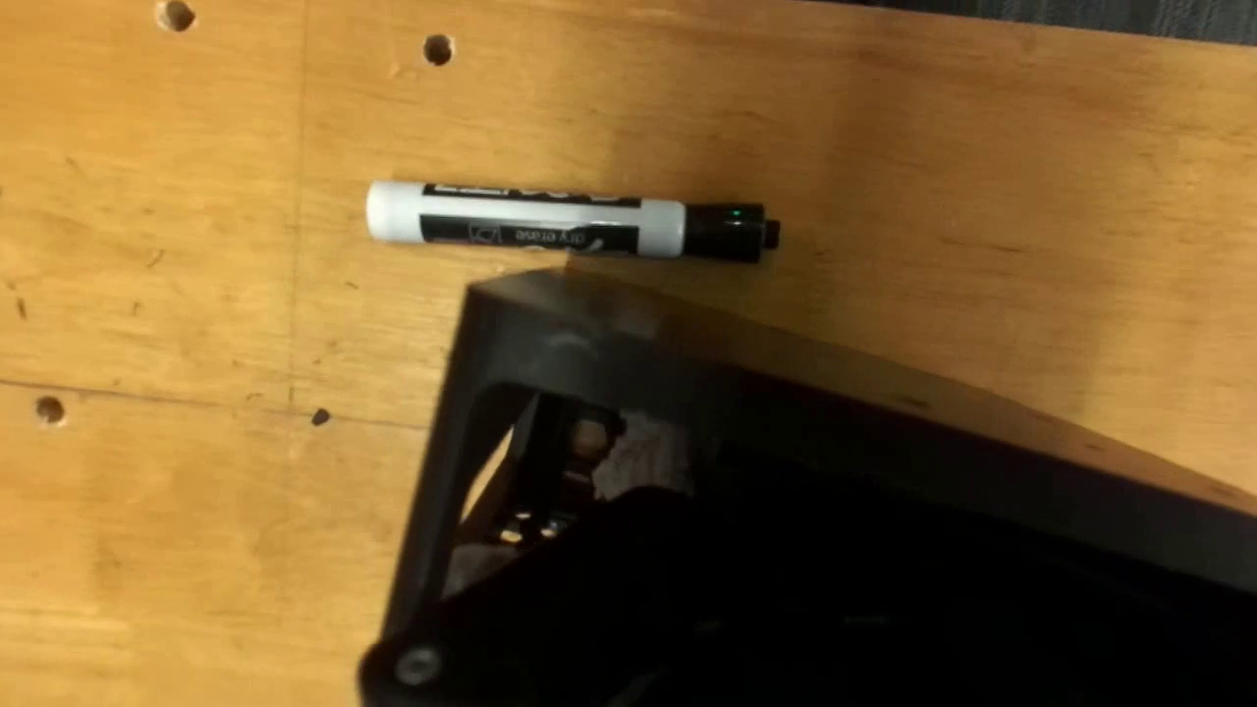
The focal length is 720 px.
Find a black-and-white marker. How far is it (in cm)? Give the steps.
Pixel: (416, 212)
Edges: (366, 210), (779, 234)
Span in pixels = √((779 − 366)² + (234 − 210)²) = 414 px
Actual span ≈ 12.4 cm
Depth = focal length × actual span ÷ span in pixels = 720 × 12.4 ÷ 414 = 21.6 cm
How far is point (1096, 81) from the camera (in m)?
0.21
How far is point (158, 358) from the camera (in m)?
0.23
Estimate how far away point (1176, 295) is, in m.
0.22
